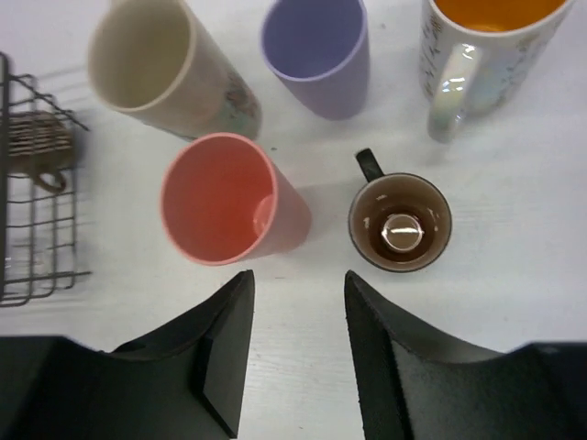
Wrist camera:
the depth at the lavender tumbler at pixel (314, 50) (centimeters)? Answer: The camera is 31.2 cm from the lavender tumbler at pixel (314, 50).
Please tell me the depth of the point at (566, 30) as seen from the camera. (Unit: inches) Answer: It's about 11.6 in away.
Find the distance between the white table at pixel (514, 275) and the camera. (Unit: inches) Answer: Looks like 11.4 in.
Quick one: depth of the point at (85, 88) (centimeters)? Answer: Looks like 44.1 cm.
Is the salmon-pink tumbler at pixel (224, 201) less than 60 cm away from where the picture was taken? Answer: Yes
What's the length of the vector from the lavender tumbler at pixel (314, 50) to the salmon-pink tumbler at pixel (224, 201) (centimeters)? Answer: About 15.2 cm, straight-line.
